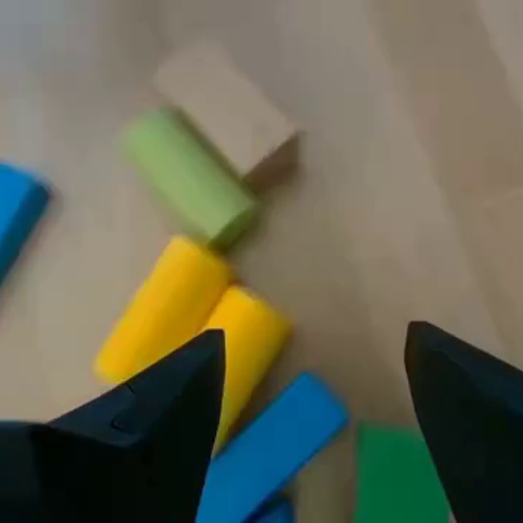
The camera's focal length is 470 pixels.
<question>Suppose the wrist-camera picture is spun 180 degrees. Of the light green cylinder at 185,172 or the yellow cylinder block at 179,295, which ends up closer to the image's bottom?</question>
<answer>The light green cylinder.</answer>
<question>Of the right or left border of the picture, which does the yellow cylinder block at 179,295 sit nearer to?</question>
<answer>Left.</answer>
